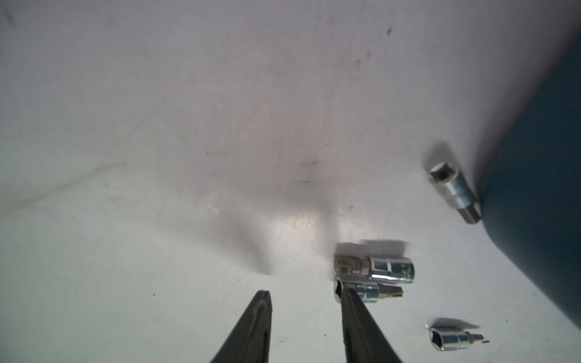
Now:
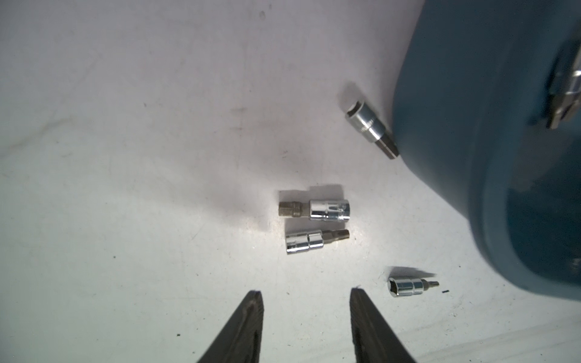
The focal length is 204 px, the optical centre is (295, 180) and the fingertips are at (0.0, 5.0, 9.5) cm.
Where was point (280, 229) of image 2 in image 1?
[330, 278]
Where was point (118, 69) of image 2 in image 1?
[182, 115]
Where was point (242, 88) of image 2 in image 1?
[318, 141]
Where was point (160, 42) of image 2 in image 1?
[234, 89]
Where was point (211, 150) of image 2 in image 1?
[272, 201]
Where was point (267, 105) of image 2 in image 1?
[342, 160]
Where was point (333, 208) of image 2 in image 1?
[397, 271]
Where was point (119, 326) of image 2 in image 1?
[151, 354]
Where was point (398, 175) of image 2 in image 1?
[468, 235]
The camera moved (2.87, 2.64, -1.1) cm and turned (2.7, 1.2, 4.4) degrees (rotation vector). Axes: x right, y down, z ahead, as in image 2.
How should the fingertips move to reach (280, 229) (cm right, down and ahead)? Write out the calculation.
Same point in image 1: (330, 278)
Lens distortion: small
Corrected for the turn = (330, 278) rotated by (-2.7, -1.2, -4.4) degrees = (334, 287)
Shift in y = 287 - 229 = 58 px
Pixels from centre = 287 - 180 = 107 px
Depth = (focal length × move down - pixels from centre × move ahead) / shift = (204 × 2.64 - 107 × (-1.1)) / 58 = (538.56 - (-117.7)) / 58 = 656.26 / 58 = 11.3 cm
Right of the camera ≈ -0.8 cm
Down from the camera ≈ 2.5 cm
From the fingertips = (right, down, depth) - fingertips = (-0.8, 2.5, 11.3) - (0.0, 5.0, 9.5) = (-0.8, -2.5, 1.8) cm
Between the fingers? no
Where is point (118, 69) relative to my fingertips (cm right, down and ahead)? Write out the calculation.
Same point in image 1: (182, 115)
Lens distortion: small
Corrected for the turn = (182, 115) rotated by (-2.7, -1.2, -4.4) degrees = (174, 134)
Shift in y = 134 - 69 = 65 px
Pixels from centre = 134 - 180 = -46 px
Depth = (focal length × move down - pixels from centre × move ahead) / shift = (204 × 2.64 - (-46) × (-1.1)) / 65 = (538.56 - 50.6) / 65 = 487.96 / 65 = 7.5 cm
Right of the camera ≈ -6.6 cm
Down from the camera ≈ -3.9 cm
From the fingertips = (right, down, depth) - fingertips = (-6.6, -3.9, 7.5) - (0.0, 5.0, 9.5) = (-6.6, -8.9, -2.0) cm
Between the fingers? no
